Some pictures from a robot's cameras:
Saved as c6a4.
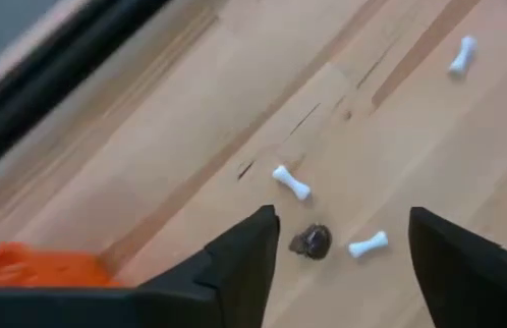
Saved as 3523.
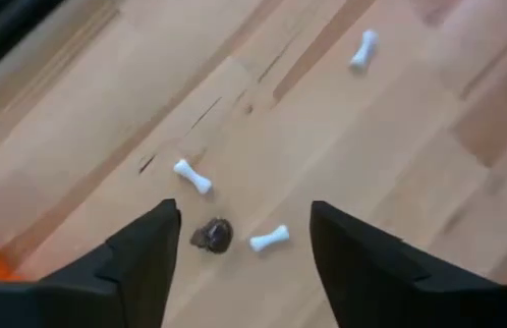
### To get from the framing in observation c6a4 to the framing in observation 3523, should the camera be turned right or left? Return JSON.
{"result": "right"}

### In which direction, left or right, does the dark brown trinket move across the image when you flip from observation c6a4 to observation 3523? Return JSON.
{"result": "left"}

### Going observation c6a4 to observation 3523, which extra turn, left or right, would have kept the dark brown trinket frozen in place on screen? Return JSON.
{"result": "left"}

